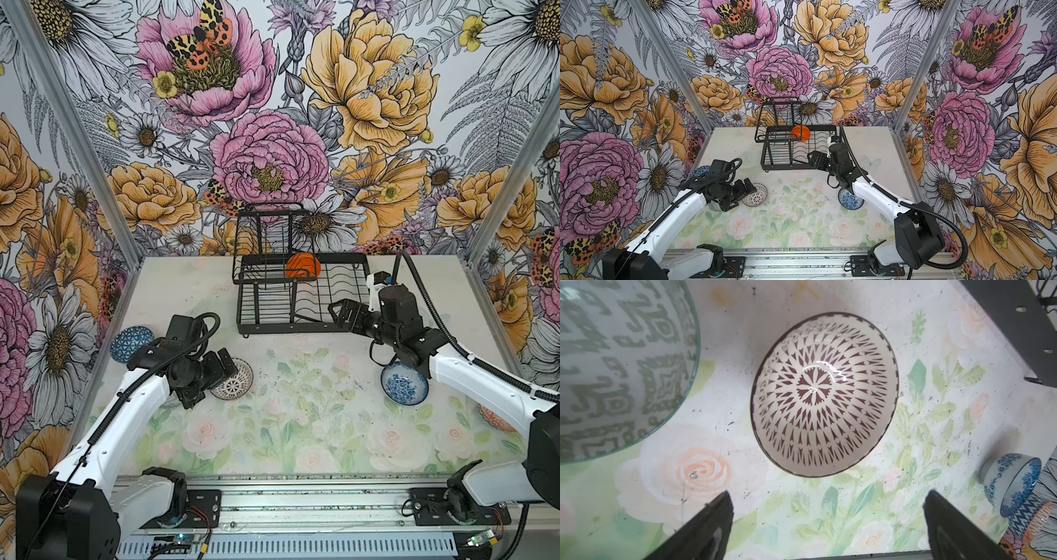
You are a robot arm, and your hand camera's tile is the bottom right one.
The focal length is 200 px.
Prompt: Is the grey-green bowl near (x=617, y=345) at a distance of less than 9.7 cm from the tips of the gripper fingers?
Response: no

